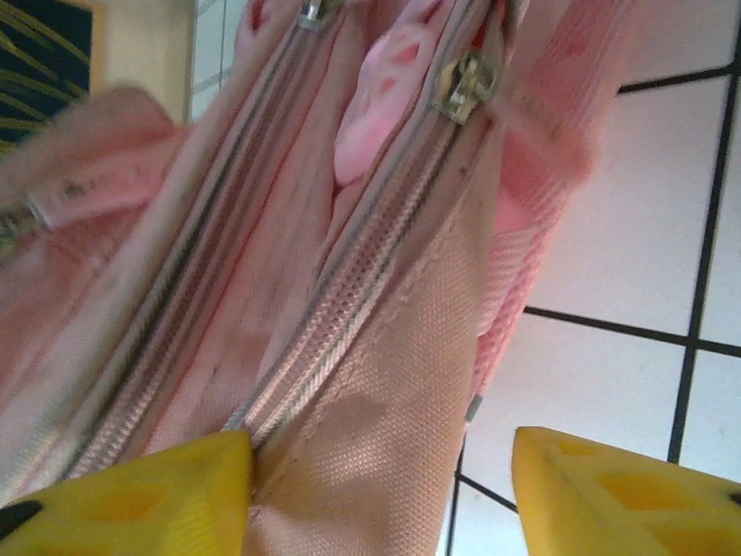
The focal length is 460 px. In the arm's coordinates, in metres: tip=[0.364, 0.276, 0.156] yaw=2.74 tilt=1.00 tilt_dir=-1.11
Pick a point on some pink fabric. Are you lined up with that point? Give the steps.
Pink fabric: at (394, 371)
Spot straight below the gripper: (380, 451)
Error right in the picture ≈ 0.003 m
Error up in the picture ≈ 0.016 m
Picture right, in the arm's axes = (cos(yaw), sin(yaw)) = (cos(2.74), sin(2.74)) = (-0.920, 0.391)
Picture up, in the arm's axes = (-sin(yaw), cos(yaw)) = (-0.391, -0.920)
Move = error right × picture right + error up × picture up = 0.003 × (-0.920, 0.391) + 0.016 × (-0.391, -0.920) = (-0.009, -0.014) m
New position = tip + move = (0.364, 0.276) + (-0.009, -0.014) = (0.355, 0.262) m
Length of the move = √((-0.009)² + (-0.014)²) = 0.017 m
Lined up (within 0.02 m)? 0.017 < 0.02, so yes
